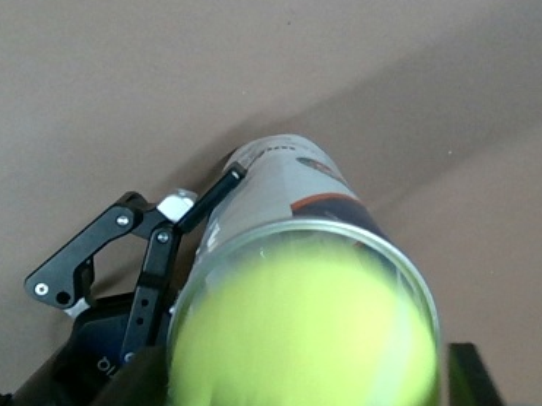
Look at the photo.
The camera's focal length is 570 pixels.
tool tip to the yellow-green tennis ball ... 0.037 m
